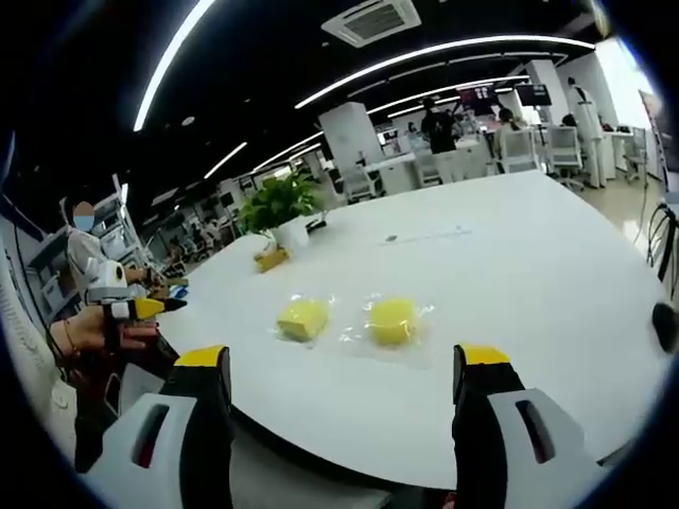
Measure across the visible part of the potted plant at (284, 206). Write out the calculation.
True size: about 26.9 cm
Endpoints: (271, 232), (301, 176)
Size in the image = sqrt((301 - 271)^2 + (232 - 176)^2) = 64 px
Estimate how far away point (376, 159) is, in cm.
545.0
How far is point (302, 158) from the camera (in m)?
5.557
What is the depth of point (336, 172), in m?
5.457
